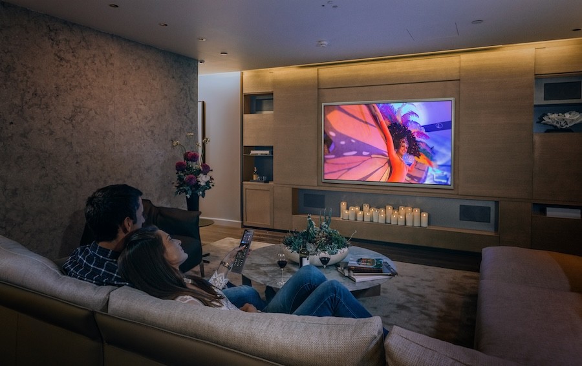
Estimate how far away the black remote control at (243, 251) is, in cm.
255.5
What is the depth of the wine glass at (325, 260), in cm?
303.9
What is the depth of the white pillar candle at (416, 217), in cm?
534.4
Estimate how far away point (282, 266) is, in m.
2.813
